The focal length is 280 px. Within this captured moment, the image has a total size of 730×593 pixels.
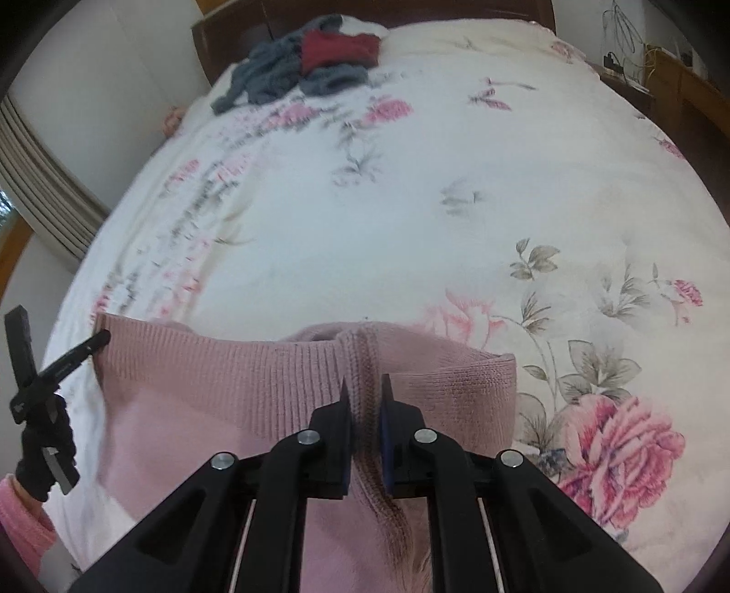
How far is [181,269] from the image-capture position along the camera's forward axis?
1.207 ft

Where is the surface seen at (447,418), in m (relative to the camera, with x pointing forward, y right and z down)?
(0.121, 0.039, 0.050)

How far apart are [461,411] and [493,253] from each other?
152mm

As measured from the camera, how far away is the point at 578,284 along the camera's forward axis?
18.1 centimetres

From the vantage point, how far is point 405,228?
0.267 metres

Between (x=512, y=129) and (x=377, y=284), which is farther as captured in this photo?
(x=512, y=129)

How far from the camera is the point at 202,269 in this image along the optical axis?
350mm

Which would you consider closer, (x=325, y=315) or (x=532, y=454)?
(x=532, y=454)

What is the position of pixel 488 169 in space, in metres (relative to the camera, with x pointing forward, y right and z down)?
(0.268, 0.142, -0.163)

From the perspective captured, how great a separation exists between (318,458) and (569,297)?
215 millimetres

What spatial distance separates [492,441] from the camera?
0.115 metres

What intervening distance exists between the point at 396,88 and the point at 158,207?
610 mm

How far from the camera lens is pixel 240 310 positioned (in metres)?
0.295

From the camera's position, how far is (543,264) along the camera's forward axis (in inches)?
7.82

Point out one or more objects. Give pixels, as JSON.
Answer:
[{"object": "pleated curtain", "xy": [49, 192]}, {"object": "pink sleeve", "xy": [23, 515]}]

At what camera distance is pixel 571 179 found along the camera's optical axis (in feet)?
0.747

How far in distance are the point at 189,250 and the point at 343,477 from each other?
0.450 metres

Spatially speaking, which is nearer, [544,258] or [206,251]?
[544,258]
